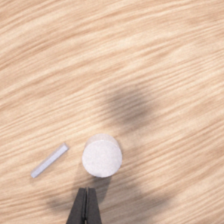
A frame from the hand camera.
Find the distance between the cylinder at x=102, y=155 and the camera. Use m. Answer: About 0.156 meters from the camera.
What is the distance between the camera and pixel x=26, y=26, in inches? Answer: I'd estimate 6.3 inches.
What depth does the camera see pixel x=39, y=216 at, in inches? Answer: Somewhere near 7.3 inches.
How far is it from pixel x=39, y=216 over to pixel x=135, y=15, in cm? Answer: Best guess: 22.6 centimeters.
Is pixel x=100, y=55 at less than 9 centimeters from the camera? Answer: nope
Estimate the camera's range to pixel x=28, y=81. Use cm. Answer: Approximately 16.6 centimeters.
